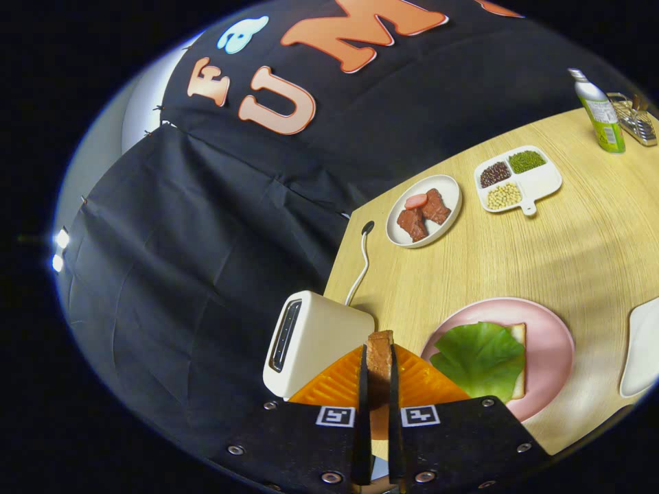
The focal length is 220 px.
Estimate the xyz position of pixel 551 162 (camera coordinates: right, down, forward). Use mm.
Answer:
(358, -177, 212)

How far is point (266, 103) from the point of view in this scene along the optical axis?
648 mm

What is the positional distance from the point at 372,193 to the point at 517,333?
0.879m

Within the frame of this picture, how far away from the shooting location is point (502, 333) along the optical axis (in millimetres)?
181

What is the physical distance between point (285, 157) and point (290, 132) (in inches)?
7.20

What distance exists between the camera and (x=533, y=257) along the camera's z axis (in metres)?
0.213

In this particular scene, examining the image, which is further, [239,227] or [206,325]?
[239,227]

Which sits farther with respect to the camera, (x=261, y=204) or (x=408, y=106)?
(x=261, y=204)

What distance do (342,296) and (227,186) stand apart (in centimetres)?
85.7

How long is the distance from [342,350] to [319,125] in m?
0.779

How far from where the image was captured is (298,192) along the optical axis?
3.548 ft

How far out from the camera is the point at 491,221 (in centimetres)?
30.7

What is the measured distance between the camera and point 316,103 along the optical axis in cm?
60.2

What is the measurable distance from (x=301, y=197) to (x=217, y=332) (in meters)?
0.810

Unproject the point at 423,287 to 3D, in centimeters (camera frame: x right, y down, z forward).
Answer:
(16.5, 8.4, 37.2)

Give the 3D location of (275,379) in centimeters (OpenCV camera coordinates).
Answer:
(-10.6, 24.9, 31.0)

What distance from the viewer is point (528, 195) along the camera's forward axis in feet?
0.801

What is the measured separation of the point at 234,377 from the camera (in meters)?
0.734

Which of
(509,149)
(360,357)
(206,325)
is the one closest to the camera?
(360,357)

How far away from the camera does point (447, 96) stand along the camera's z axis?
0.405m

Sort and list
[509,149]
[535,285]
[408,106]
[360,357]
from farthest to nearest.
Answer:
[408,106] > [509,149] > [535,285] > [360,357]

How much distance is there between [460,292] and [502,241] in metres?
0.117
